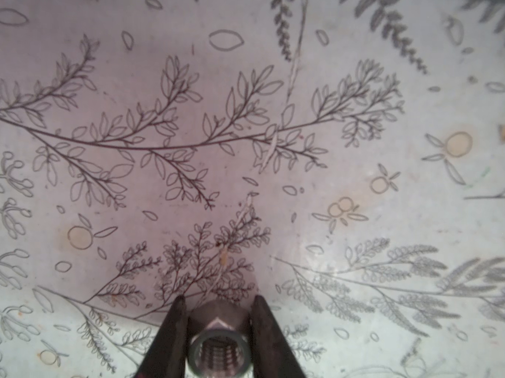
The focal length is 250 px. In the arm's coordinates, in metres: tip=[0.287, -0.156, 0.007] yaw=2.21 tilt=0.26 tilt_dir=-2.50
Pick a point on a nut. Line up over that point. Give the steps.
Nut: at (219, 323)
Spot straight below the gripper: (218, 310)
Error right in the image ≈ 0.001 m
Error up in the image ≈ 0.001 m
Image right, in the arm's axes = (cos(yaw), sin(yaw)) = (cos(2.21), sin(2.21)) = (-0.597, 0.803)
Image up, in the arm's axes = (-sin(yaw), cos(yaw)) = (-0.803, -0.597)
Move = error right × image right + error up × image up = 0.001 × (-0.597, 0.803) + 0.001 × (-0.803, -0.597) = (-0.001, 0.000) m
Target = tip + move = (0.287, -0.156) + (-0.001, 0.000) = (0.286, -0.156) m
Length of the move = √((-0.001)² + 0.000²) = 0.001 m
Lined up already (within 0.02 m)? 0.001 < 0.02, so yes
